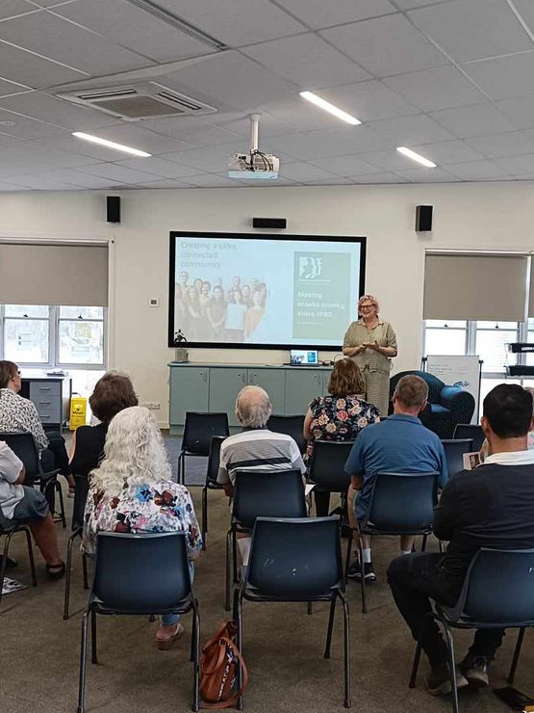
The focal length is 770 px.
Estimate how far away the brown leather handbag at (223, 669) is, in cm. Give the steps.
Endpoints: (227, 621), (227, 707)
True size ≈ 34.1 cm
Apparent size = 707 - 621 = 86 px
Distance from the camera = focal length × true size / apparent size = 770 × 34.1 / 86 = 305.3 cm
